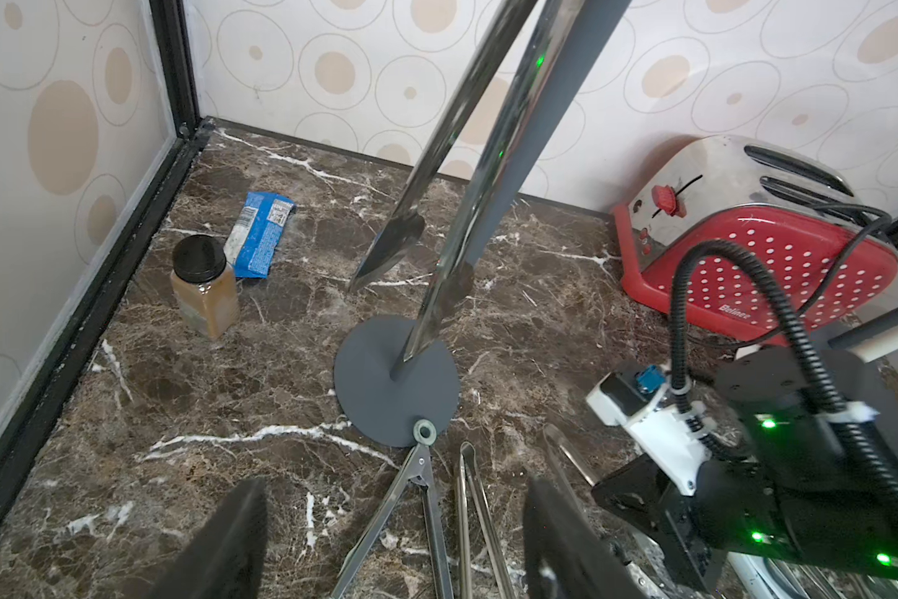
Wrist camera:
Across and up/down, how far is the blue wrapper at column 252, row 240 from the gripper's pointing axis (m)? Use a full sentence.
The sideways and vertical offset from the gripper's axis to the blue wrapper at column 252, row 240 is 0.168 m to the left and 0.112 m down.
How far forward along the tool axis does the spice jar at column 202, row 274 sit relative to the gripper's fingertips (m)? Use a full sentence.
Looking down the gripper's axis, the fingertips are behind the spice jar at column 202, row 274 by 0.251 m.
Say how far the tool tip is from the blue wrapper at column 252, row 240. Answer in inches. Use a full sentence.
Right now, the blue wrapper at column 252, row 240 is 17.4 in from the gripper tips.
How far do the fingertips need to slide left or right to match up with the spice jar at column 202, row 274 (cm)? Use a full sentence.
The left/right gap between the gripper fingers and the spice jar at column 202, row 274 measures 16.3 cm to the left.
